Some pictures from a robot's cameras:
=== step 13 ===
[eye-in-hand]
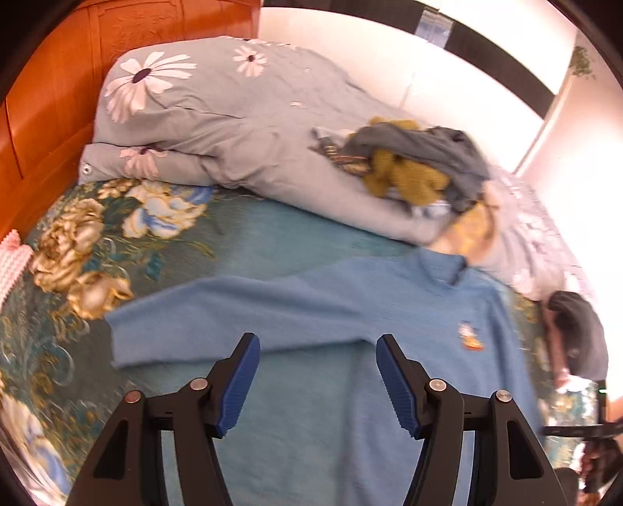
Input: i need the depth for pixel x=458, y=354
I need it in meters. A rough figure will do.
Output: 0.30 meters
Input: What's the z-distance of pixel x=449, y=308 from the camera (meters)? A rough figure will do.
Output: 0.35 meters
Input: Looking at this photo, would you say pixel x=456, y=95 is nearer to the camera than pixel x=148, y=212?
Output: nope
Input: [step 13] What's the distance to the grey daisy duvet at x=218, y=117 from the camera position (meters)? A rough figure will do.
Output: 0.35 meters
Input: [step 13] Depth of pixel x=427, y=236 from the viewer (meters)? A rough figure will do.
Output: 0.39 meters
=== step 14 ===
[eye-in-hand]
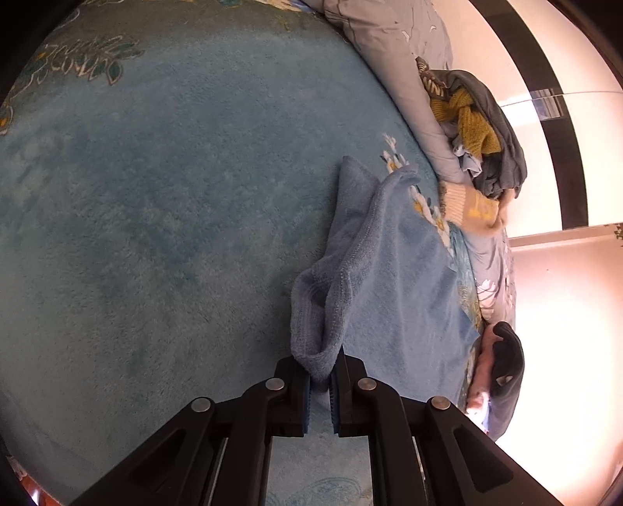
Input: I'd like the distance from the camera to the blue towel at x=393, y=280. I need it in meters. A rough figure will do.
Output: 0.18 meters
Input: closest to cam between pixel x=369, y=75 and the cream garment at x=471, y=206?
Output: pixel x=369, y=75
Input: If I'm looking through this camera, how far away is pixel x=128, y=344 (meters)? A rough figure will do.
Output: 0.07 meters
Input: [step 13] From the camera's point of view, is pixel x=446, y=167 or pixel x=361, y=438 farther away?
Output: pixel x=446, y=167
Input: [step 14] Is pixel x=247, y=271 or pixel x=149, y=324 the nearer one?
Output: pixel x=149, y=324
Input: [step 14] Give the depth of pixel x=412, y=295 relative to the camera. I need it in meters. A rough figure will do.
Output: 0.21 meters
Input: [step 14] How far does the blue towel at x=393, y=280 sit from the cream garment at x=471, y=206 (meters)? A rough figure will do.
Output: 0.34 meters
